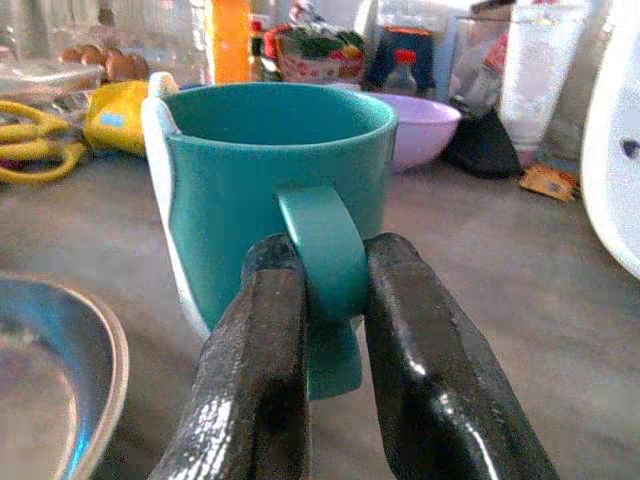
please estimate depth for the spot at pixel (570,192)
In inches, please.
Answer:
It's roughly 16.2 in from the lens.
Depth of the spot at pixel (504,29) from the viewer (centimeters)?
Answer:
Its depth is about 45.2 cm.
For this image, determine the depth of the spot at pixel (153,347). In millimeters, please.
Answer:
Roughly 186 mm.
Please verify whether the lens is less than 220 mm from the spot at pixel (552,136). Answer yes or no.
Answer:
no
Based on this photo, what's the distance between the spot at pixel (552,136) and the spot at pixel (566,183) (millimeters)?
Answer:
roughly 70 mm
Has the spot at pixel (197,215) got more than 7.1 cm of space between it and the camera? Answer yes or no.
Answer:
yes
